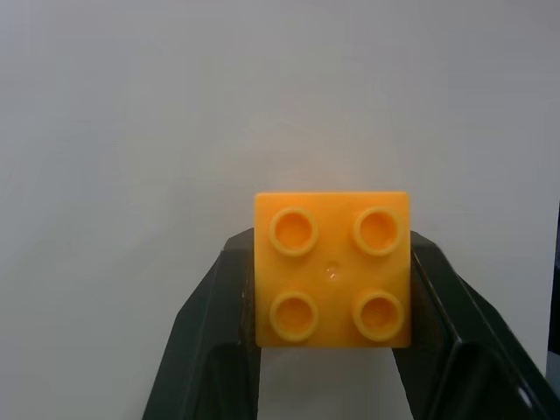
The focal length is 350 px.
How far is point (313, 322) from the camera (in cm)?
7.1
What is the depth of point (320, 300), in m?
0.073
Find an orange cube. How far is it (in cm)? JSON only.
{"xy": [332, 268], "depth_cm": 7.4}
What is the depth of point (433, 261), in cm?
7.2
